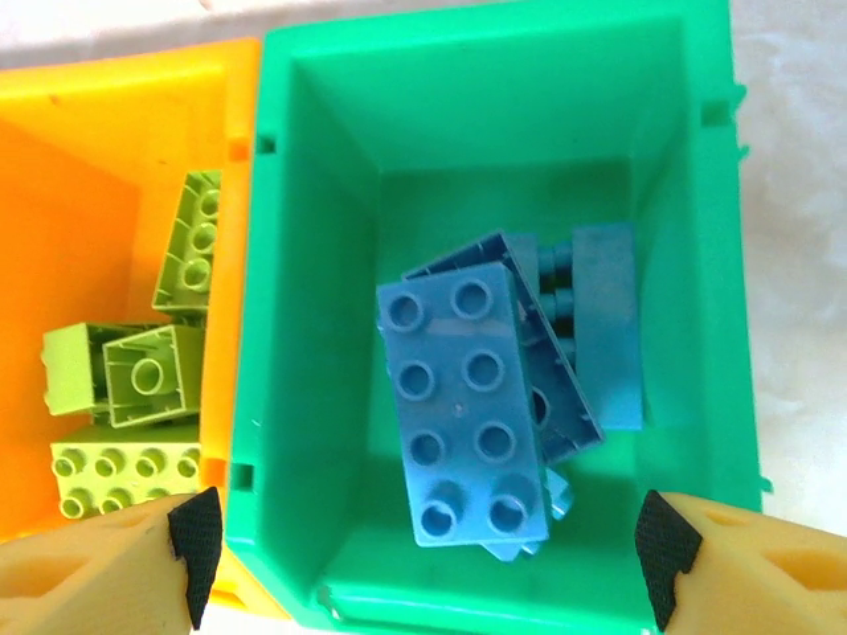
In this image, the depth of the light green brick @ (154,367) is roughly 19.3 cm.
The breadth of the eight-stud blue brick @ (447,324) is about 3.1 cm.
From the lens, the green bin @ (418,132) is about 18.1 cm away.
